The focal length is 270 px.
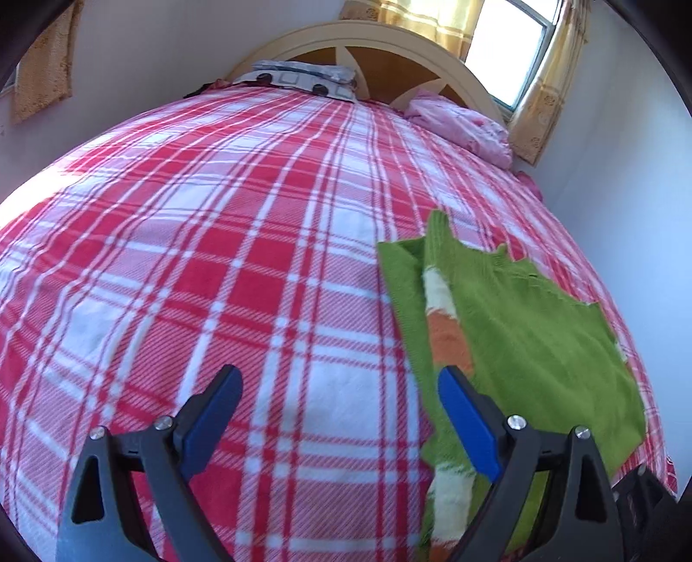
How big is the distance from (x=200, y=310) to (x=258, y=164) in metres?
0.22

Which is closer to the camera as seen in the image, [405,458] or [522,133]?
[405,458]

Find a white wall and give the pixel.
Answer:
(626,194)

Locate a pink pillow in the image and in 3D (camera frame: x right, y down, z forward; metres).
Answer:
(462,126), at (0.579, -0.780, 0.942)

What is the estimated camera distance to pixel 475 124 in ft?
3.14

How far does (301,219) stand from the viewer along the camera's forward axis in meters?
0.23

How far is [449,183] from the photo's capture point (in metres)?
0.45

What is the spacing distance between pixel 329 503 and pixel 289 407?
5.3 cm

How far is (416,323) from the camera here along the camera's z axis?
0.16m

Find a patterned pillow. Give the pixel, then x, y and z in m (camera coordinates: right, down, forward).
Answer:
(302,75), at (-0.163, -1.019, 0.911)

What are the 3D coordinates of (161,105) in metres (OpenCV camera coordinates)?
(-1.122, -1.211, 1.080)

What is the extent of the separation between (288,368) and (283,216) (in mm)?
141

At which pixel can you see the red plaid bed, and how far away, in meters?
[216,281], 0.161 meters

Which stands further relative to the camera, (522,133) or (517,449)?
(522,133)

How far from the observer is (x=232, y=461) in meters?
0.10

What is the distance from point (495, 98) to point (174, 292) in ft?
6.43

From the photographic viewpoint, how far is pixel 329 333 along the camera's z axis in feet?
0.53

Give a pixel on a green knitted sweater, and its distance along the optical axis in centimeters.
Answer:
(540, 346), 18.0 centimeters

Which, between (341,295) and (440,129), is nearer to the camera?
(341,295)

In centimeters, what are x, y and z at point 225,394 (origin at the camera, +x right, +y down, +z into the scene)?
(-4.3, 3.9, 9.1)

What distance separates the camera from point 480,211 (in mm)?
395

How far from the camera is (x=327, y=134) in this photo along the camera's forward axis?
1.489 feet
